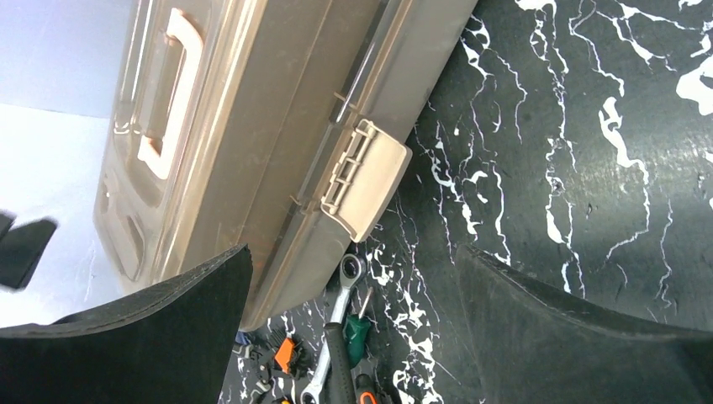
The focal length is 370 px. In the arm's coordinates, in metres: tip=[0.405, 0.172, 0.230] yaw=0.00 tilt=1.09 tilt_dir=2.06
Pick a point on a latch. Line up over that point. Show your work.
Latch: pixel (363, 178)
Spot straight below the gripper: (521, 232)
Error right in the image ≈ -0.093 m
Error up in the image ≈ 0.045 m
Image right, in the arm's axes = (cos(yaw), sin(yaw)) = (cos(0.00), sin(0.00)) = (1.000, 0.000)
Image up, in the arm's axes = (-sin(yaw), cos(yaw)) = (0.000, 1.000)
Move = error right × image right + error up × image up = -0.093 × (1.000, 0.000) + 0.045 × (0.000, 1.000) = (-0.093, 0.045) m
Target = tip + move = (0.405, 0.172) + (-0.093, 0.045) = (0.312, 0.217) m
Length of the move = √((-0.093)² + 0.045²) = 0.103 m
Lined up before moving (within 0.02 m)? 0.103 ≥ 0.02, so no
